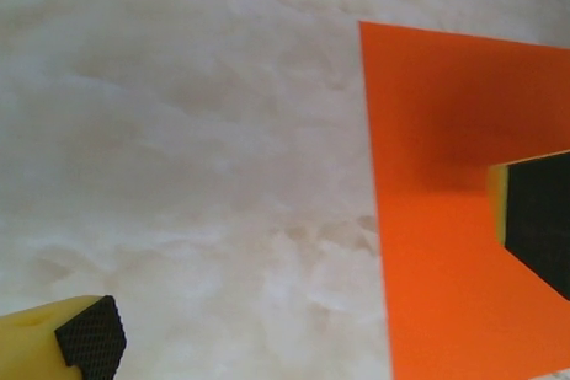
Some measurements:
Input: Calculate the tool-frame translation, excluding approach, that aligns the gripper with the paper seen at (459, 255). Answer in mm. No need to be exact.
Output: Right 55 millimeters, down 90 millimeters.
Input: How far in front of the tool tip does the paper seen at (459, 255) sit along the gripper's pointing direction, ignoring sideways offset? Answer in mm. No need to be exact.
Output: 135 millimeters.
